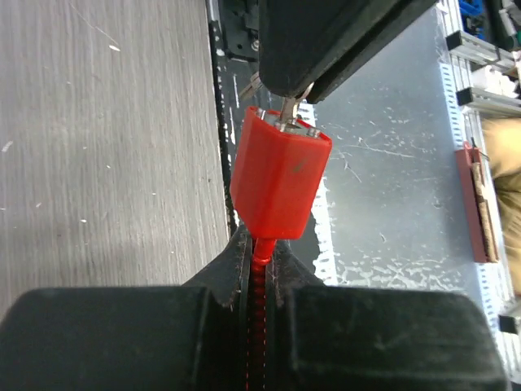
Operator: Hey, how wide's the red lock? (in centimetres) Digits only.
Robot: 2.5
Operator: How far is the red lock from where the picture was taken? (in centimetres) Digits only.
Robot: 8.2
